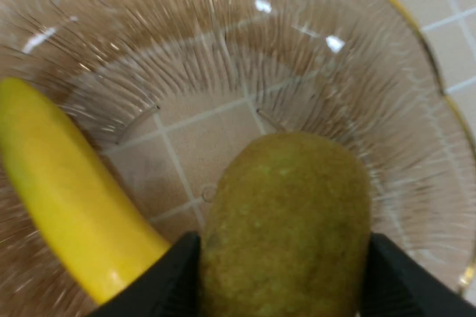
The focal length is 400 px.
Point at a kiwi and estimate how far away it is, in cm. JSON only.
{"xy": [285, 234], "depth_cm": 9.1}
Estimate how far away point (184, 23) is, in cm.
19.2
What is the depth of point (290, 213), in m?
0.09
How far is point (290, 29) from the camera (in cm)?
20.1
